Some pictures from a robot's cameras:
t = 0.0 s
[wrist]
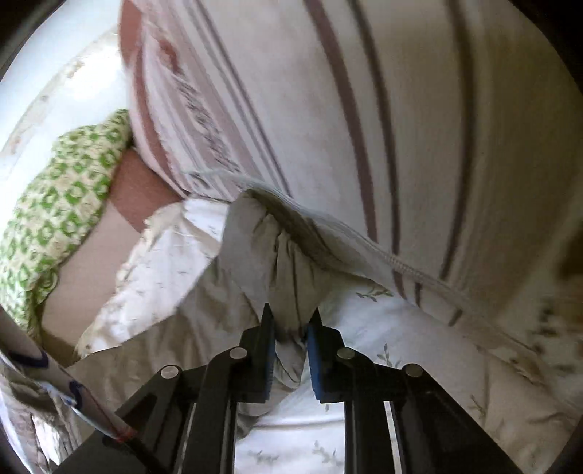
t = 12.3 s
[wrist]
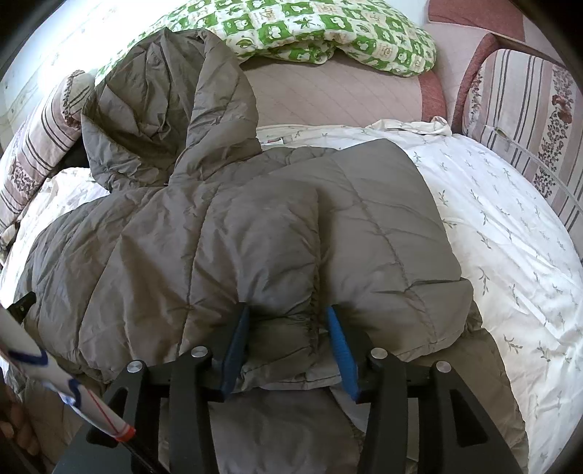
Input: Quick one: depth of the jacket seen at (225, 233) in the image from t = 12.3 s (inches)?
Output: approx. 4.8 inches
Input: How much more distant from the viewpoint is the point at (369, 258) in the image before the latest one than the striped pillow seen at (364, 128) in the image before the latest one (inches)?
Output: approx. 2.4 inches
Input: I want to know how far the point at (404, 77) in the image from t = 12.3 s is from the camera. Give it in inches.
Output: approx. 12.1 inches
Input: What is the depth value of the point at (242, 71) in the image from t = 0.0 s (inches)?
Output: approx. 3.1 inches
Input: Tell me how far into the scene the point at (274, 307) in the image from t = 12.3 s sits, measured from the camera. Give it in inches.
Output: approx. 4.2 inches
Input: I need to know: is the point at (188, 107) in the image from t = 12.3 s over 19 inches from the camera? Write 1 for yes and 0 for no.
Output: 0
